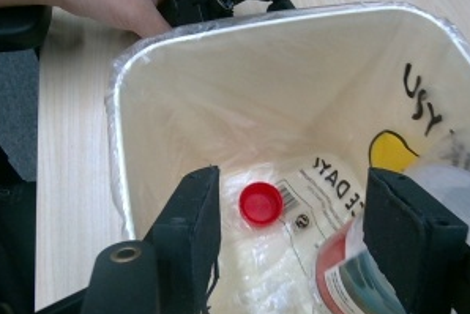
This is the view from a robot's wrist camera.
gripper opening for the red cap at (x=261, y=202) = 0.033 m
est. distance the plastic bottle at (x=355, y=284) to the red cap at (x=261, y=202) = 0.116 m
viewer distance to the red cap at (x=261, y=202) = 0.258 m
